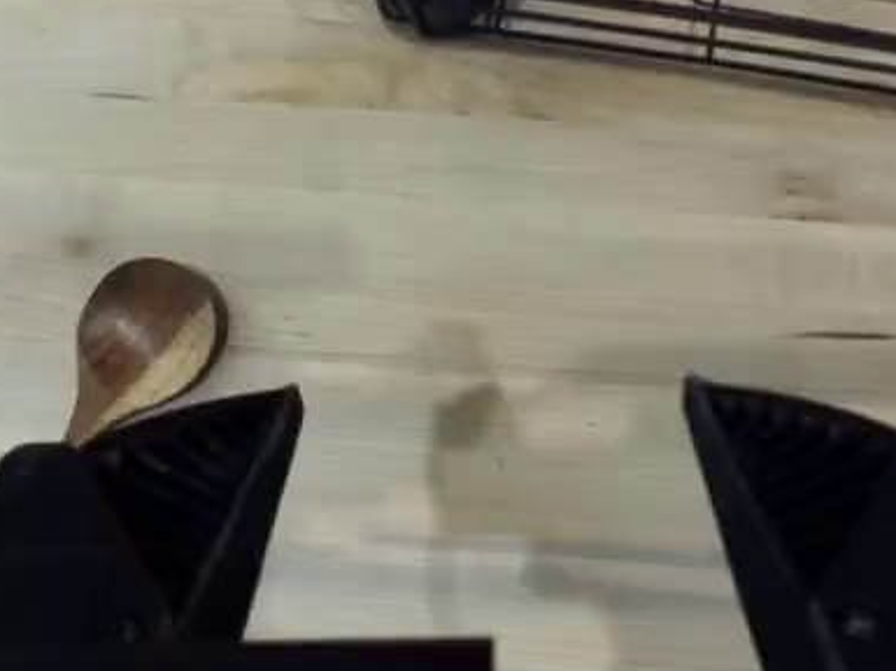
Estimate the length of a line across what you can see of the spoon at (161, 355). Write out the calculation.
Real size: about 7.1 cm
Endpoints: (78, 346), (214, 361)
Size in the image = sqrt((214 - 78)^2 + (361 - 346)^2) = 137 px
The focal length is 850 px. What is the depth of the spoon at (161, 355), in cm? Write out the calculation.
Distance = focal length * real size / size in the image = 850 * 7.1 / 137 = 44.1 cm
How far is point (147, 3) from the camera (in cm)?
46.6
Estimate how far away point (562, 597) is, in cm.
42.7
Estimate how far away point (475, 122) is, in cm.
45.1
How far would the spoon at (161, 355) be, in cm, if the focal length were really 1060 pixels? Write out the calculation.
Distance = focal length * real size / size in the image = 1060 * 7.1 / 137 = 54.9 cm
